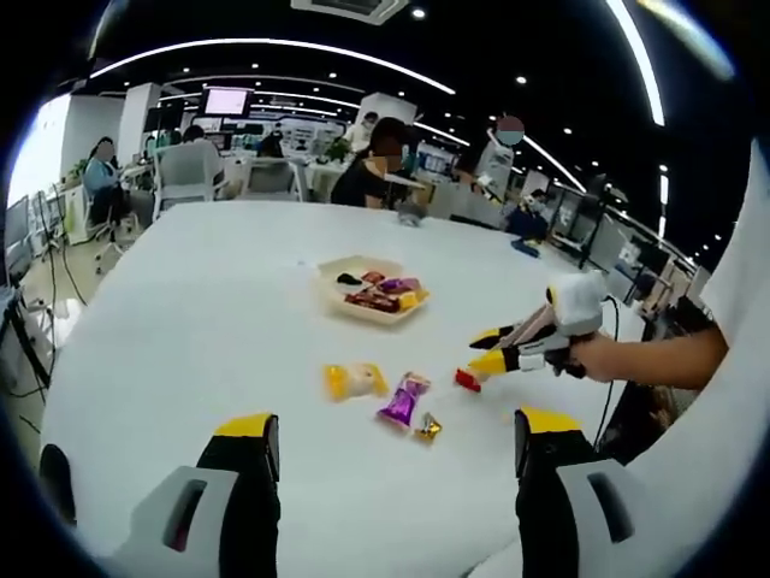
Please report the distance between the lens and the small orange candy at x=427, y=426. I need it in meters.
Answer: It's roughly 0.262 m from the lens.
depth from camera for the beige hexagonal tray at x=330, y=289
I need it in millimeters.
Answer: The beige hexagonal tray at x=330, y=289 sits about 454 mm away.
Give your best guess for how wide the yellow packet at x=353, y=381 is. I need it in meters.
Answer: About 0.042 m, judging by the image.
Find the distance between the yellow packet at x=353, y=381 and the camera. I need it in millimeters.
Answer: About 287 mm from the camera.
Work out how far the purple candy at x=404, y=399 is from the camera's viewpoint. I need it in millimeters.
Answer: Its depth is about 281 mm.
